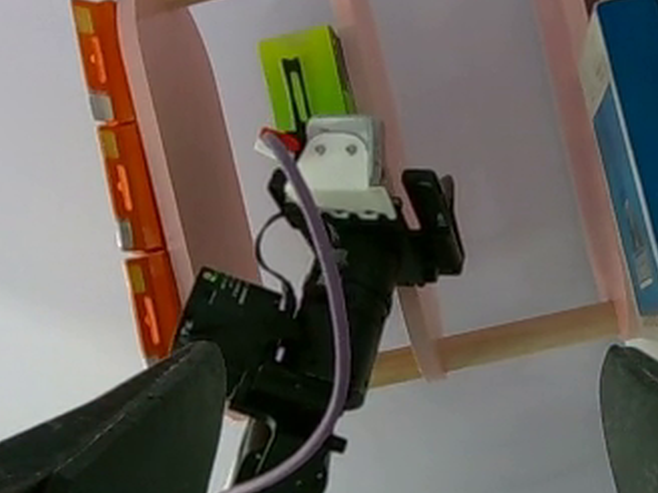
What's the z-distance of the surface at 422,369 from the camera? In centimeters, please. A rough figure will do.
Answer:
around 63 cm
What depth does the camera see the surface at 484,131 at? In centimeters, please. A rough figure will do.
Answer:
around 87 cm
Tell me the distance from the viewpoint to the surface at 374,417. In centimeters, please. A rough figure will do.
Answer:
around 93 cm
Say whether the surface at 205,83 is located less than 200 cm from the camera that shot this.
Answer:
yes
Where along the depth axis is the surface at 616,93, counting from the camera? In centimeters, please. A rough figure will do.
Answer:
around 41 cm
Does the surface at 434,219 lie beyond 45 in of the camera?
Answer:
no
